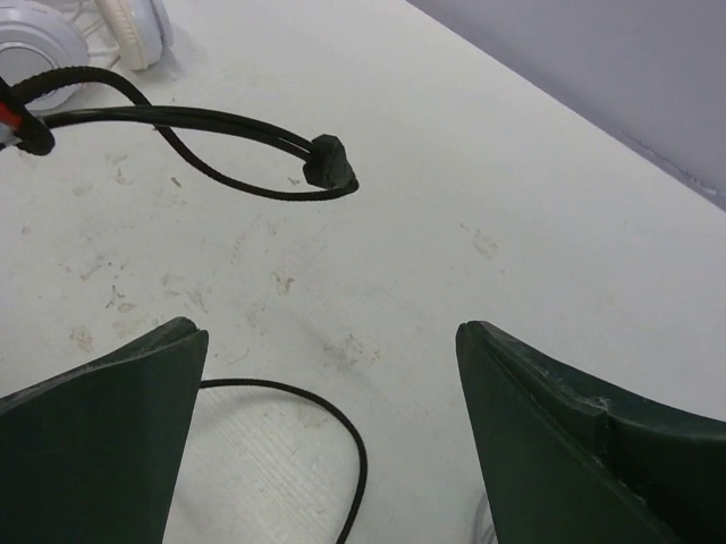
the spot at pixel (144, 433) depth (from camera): 0.104 m
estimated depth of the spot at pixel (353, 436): 0.298 m
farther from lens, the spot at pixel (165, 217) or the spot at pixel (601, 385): The spot at pixel (165, 217)
